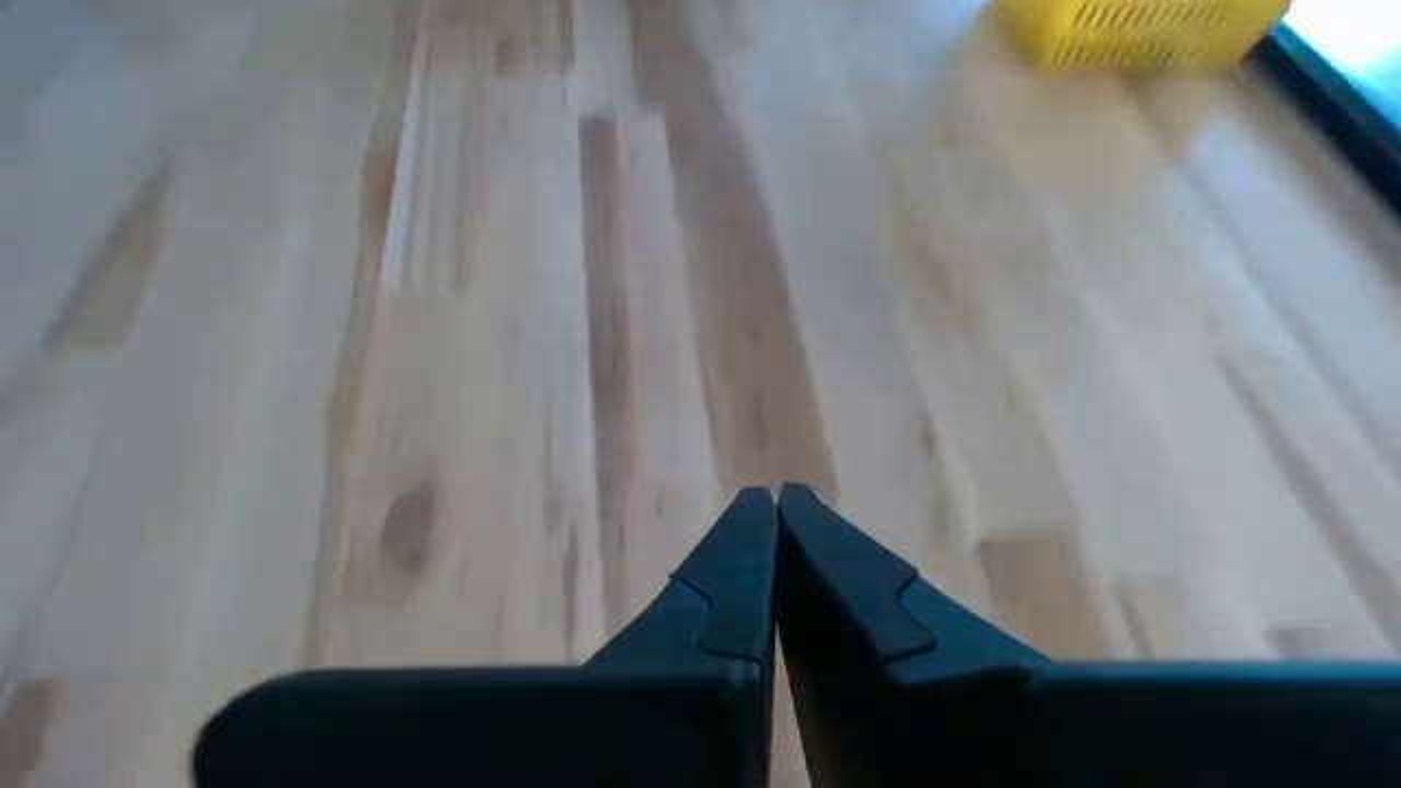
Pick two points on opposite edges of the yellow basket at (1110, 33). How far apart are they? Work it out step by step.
Actual size ≈ 13.8 cm
Edges: (1016, 35), (1261, 35)
Size in pixels = 1261 - 1016 = 245 px
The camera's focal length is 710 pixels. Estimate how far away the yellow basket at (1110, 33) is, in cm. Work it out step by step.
Depth = focal length × actual size / size in pixels = 710 × 13.8 / 245 = 40.0 cm
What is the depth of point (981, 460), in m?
0.272
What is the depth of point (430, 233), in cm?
31.9
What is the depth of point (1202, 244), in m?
0.343
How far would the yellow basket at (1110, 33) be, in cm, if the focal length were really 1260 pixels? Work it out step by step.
Depth = focal length × actual size / size in pixels = 1260 × 13.8 / 245 = 71.0 cm
